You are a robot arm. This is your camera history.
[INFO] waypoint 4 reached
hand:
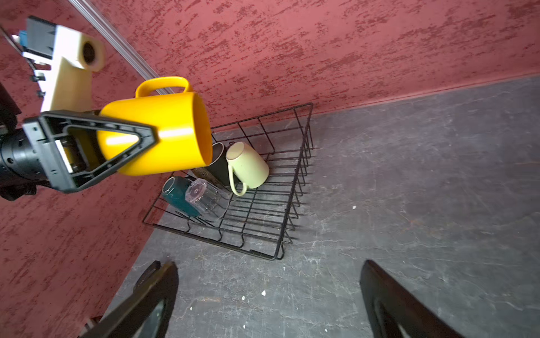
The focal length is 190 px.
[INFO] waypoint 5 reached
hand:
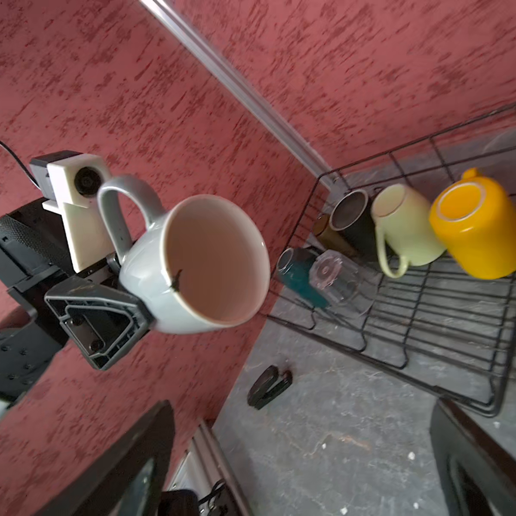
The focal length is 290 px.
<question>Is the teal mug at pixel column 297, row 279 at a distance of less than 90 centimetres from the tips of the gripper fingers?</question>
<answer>Yes</answer>
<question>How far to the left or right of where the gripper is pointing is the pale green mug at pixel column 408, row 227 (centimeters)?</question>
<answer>Right 15.0 centimetres</answer>
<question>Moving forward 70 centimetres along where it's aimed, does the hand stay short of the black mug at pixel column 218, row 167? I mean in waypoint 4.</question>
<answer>No</answer>
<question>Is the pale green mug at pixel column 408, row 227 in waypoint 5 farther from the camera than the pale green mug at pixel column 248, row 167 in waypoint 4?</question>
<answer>No</answer>
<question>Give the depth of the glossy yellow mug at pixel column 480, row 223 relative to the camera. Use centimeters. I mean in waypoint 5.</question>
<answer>30.4 centimetres</answer>
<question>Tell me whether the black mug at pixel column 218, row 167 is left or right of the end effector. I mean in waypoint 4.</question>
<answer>Left</answer>
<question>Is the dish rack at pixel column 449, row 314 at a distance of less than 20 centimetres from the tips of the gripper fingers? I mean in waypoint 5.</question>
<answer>No</answer>
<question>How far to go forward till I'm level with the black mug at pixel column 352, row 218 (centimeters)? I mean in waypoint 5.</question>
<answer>38.4 centimetres</answer>
